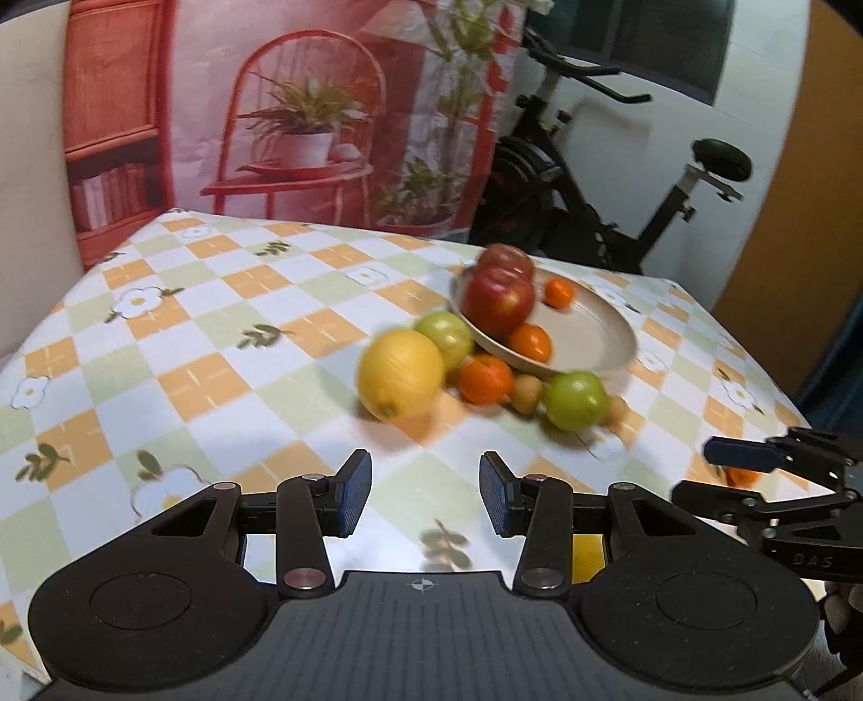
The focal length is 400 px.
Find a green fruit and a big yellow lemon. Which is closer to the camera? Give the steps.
Green fruit: pixel (573, 398), depth ≈ 26.1 cm
Big yellow lemon: pixel (399, 373), depth ≈ 23.2 cm
Depths: 23.2 < 26.1
Closer: big yellow lemon
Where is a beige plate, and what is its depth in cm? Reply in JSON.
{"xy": [591, 337], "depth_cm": 39.1}
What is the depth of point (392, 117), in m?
0.898
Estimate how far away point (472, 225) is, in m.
1.491
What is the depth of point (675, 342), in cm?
43.5
